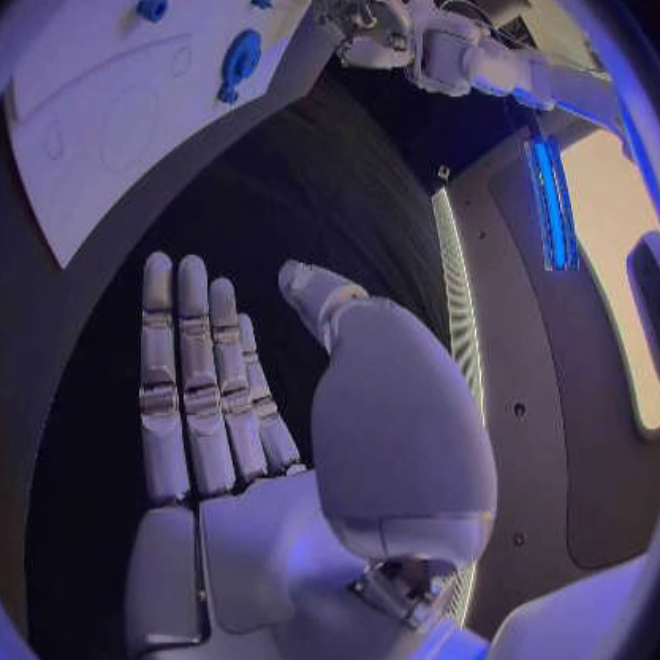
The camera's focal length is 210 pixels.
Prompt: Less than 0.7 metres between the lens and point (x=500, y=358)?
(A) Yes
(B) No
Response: B

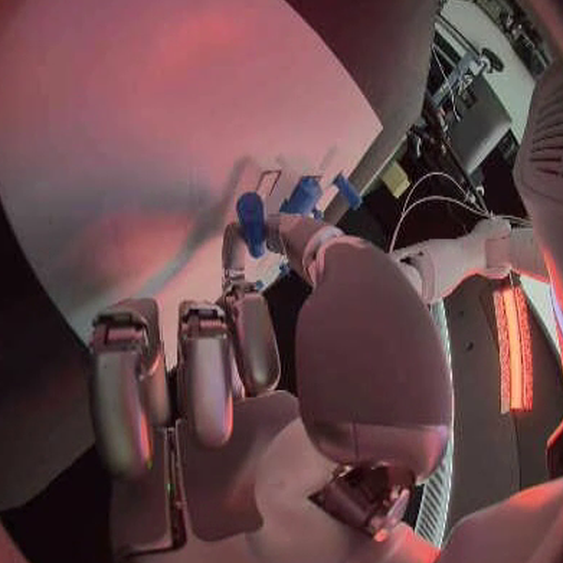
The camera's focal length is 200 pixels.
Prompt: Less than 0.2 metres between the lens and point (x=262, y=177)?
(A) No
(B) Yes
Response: B

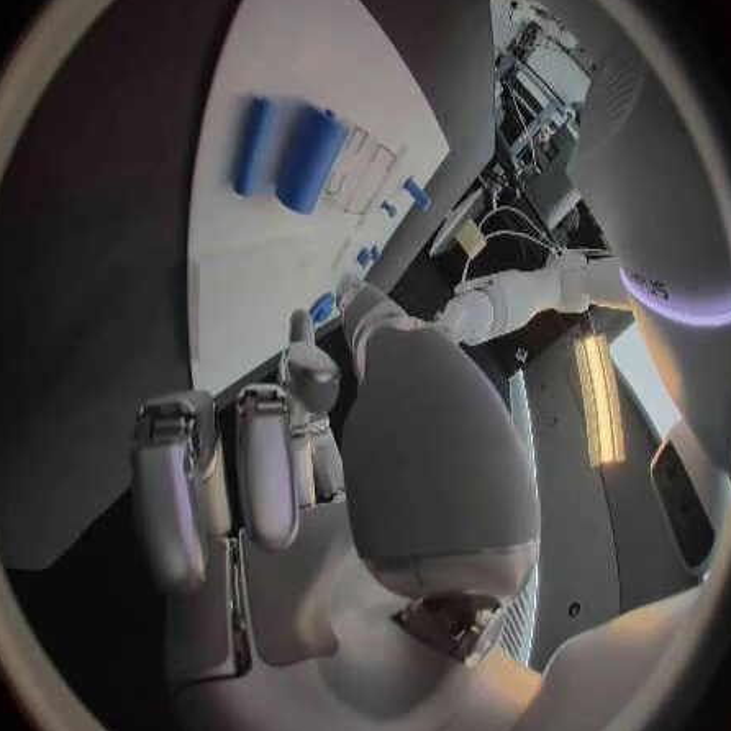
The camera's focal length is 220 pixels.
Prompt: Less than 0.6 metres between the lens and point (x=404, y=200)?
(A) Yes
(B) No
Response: A

